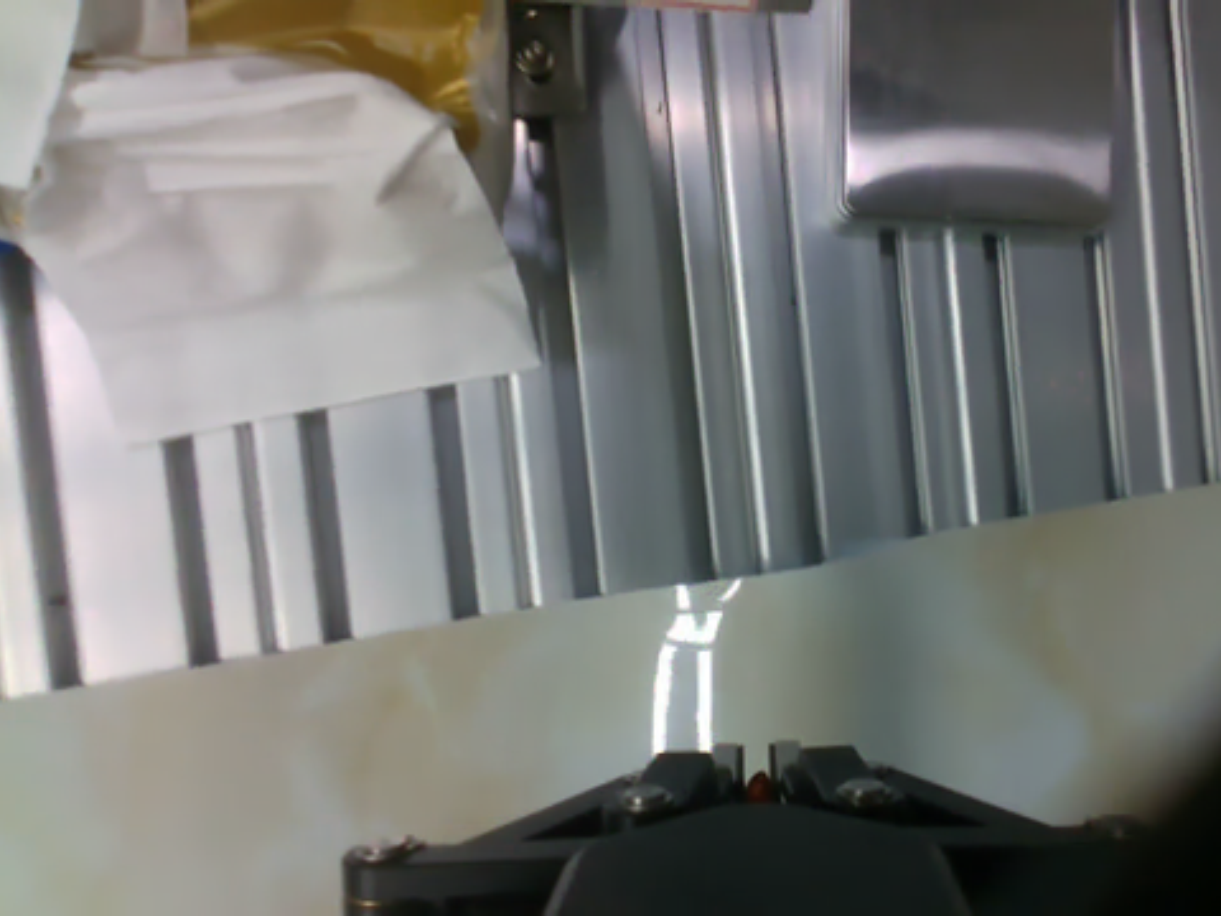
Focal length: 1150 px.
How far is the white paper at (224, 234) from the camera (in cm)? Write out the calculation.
True size: about 12.1 cm
Endpoints: (44, 269), (477, 187)
Size in pixels = sqrt((477 - 44)^2 + (269 - 187)^2) = 441 px
Depth = focal length * true size / size in pixels = 1150 * 12.1 / 441 = 31.6 cm
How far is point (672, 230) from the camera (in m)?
0.388
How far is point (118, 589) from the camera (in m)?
0.351
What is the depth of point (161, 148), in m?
0.306
